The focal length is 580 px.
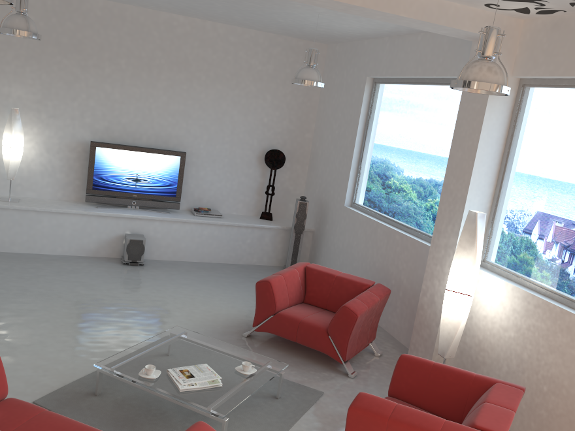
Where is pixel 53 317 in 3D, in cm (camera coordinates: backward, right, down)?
(-583, -238, 103)

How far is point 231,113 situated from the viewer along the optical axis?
29.2ft

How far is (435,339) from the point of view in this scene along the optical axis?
227 inches

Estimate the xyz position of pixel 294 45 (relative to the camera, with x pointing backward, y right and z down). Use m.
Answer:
(-9.01, 0.10, -2.64)

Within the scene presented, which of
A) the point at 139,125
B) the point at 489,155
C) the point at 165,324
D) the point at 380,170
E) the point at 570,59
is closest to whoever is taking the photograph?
the point at 570,59

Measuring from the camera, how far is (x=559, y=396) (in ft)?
15.0

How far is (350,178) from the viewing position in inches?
322

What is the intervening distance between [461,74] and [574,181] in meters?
1.67

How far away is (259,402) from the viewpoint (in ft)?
15.7

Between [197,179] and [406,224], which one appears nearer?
[406,224]

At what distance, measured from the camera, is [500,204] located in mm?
5540

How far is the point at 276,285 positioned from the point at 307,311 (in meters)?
0.44

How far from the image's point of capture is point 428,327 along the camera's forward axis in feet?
19.3

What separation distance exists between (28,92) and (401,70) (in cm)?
499

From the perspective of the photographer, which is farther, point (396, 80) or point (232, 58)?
point (232, 58)

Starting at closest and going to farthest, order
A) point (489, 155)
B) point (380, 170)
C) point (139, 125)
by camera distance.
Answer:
point (489, 155), point (380, 170), point (139, 125)

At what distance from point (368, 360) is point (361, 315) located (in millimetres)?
735

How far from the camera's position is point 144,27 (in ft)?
26.9

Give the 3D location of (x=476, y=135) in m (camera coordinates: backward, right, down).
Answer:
(-5.44, 1.76, -0.74)

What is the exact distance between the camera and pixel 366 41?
8002mm

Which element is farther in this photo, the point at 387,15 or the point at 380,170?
the point at 380,170

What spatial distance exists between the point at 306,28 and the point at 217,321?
407 centimetres

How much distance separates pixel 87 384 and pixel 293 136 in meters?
5.67
